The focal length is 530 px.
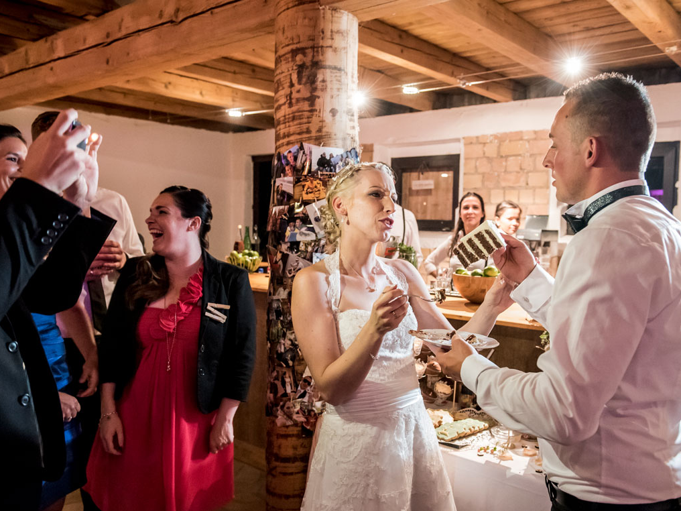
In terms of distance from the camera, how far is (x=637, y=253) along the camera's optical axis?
1.13 metres

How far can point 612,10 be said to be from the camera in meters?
3.83

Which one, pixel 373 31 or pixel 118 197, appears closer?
pixel 118 197

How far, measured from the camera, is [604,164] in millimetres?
1274

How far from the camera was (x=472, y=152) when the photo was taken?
6.21 meters

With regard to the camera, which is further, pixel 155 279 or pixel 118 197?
pixel 118 197

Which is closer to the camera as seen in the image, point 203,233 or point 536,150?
point 203,233

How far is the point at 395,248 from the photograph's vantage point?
325cm

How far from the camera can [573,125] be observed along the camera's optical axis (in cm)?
130

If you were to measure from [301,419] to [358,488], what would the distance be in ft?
3.14

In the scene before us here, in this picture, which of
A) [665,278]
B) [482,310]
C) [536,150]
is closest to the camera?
[665,278]

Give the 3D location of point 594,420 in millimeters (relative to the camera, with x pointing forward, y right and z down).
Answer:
(1134, 546, 353)

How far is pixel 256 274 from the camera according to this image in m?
4.42

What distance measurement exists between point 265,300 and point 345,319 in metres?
2.01

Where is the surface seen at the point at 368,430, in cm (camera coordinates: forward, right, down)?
(170, 9, 56)

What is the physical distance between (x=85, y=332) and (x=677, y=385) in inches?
84.5

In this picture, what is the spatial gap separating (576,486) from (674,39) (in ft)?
12.6

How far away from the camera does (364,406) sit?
5.67 ft

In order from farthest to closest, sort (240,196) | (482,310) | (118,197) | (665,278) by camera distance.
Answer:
(240,196) > (118,197) > (482,310) > (665,278)

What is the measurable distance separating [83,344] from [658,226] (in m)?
2.15

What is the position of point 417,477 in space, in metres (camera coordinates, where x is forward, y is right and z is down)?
(1.77, 0.26, 0.74)

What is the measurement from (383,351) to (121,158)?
653 centimetres

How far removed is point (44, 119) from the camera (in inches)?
92.3
